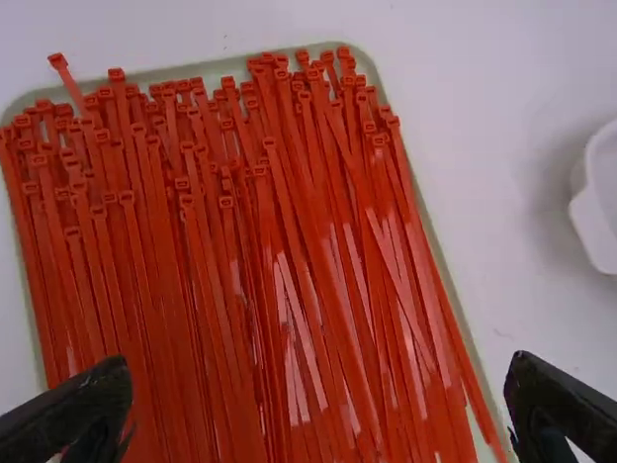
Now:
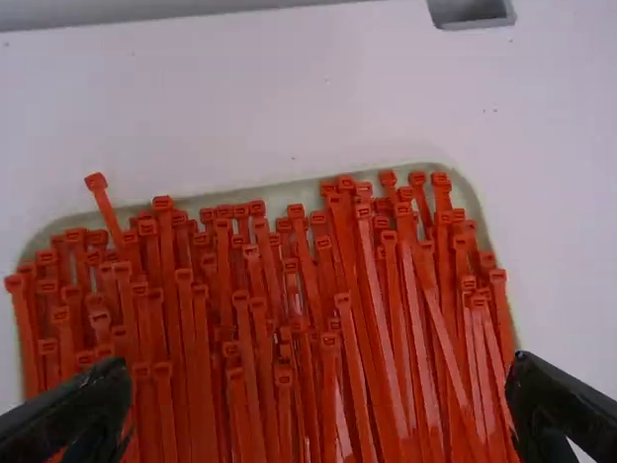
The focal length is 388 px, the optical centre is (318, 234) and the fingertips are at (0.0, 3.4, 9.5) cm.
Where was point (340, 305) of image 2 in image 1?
[267, 147]
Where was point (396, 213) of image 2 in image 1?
[309, 77]
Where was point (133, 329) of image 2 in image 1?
[100, 168]
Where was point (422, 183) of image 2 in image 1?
[332, 60]
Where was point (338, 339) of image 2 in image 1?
[267, 171]
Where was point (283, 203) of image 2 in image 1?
[217, 78]
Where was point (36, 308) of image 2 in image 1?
[17, 158]
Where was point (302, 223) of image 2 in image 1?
[233, 91]
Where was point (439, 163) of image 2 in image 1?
[343, 42]
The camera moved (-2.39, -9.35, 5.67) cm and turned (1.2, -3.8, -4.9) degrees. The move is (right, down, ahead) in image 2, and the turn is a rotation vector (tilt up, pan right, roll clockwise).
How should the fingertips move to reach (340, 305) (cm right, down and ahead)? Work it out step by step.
In image 1: (267, 147)
Lens distortion: small
With the camera's turn undone = (267, 147) rotated by (-1.2, 3.8, 4.9) degrees = (300, 153)
Shift in y = 153 - 305 = -152 px
Pixels from centre = 153 - 234 = -81 px
Depth = (focal length * move down - pixels from centre * move ahead) / shift = (388 * (-9.35) - (-81) * 5.67) / (-152) = (-3627.8 - (-459.27)) / (-152) = -3168.53 / (-152) = 20.8 cm
Right of the camera = (x - centre x) * depth / focal length = (340 - 318) * 20.8 / 388 = 1.2 cm
Down from the camera = (y - centre y) * depth / focal length = (305 - 234) * 20.8 / 388 = 3.8 cm
Offset = (right, down, depth) - fingertips = (1.2, 3.8, 20.8) - (0.0, 3.4, 9.5) = (1.2, 0.4, 11.3) cm
Between the fingers? no
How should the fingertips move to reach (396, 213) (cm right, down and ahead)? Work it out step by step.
In image 1: (309, 77)
Lens distortion: small
With the camera's turn undone = (309, 77) rotated by (-1.2, 3.8, 4.9) degrees = (348, 87)
Shift in y = 87 - 213 = -126 px
Pixels from centre = 87 - 234 = -147 px
Depth = (focal length * move down - pixels from centre * move ahead) / shift = (388 * (-9.35) - (-147) * 5.67) / (-126) = (-3627.8 - (-833.49)) / (-126) = -2794.31 / (-126) = 22.2 cm
Right of the camera = (x - centre x) * depth / focal length = (396 - 318) * 22.2 / 388 = 4.5 cm
Down from the camera = (y - centre y) * depth / focal length = (213 - 234) * 22.2 / 388 = -1.2 cm
Offset = (right, down, depth) - fingertips = (4.5, -1.2, 22.2) - (0.0, 3.4, 9.5) = (4.5, -4.6, 12.7) cm
Between the fingers? no
